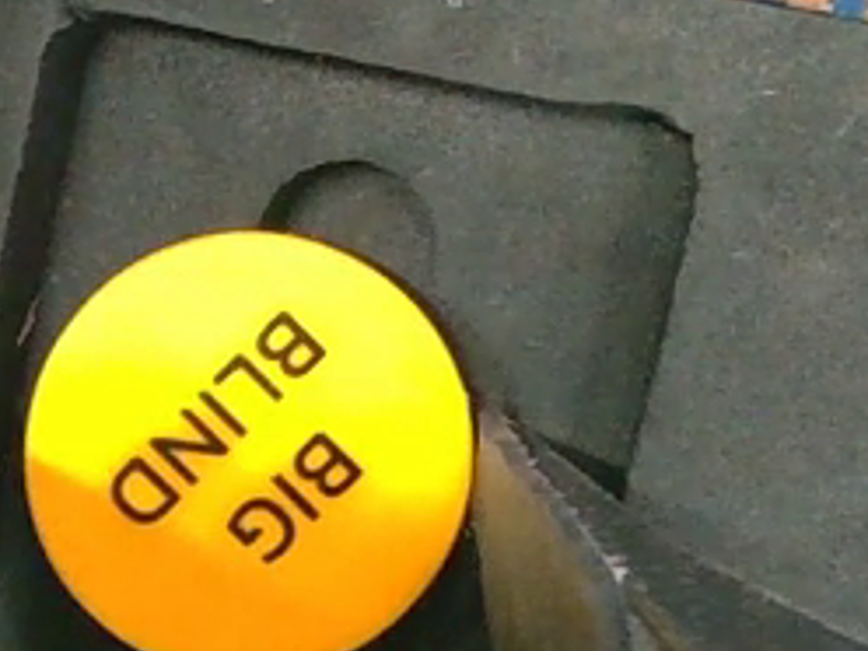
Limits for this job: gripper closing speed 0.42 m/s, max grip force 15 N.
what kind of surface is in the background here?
It's a dark grey, matte, foam-like surface with a recess cut into it.
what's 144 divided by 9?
144 divided by 9 is 16.
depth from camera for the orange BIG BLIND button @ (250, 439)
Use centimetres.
Maybe 13.8 cm.
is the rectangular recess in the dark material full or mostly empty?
mostly empty
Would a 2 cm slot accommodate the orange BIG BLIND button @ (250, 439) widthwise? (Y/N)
N
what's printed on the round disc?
It has the words BIG BLIND printed on it in dark capital letters.
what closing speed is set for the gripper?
The gripper closing speed is set to 0.42 m/s.
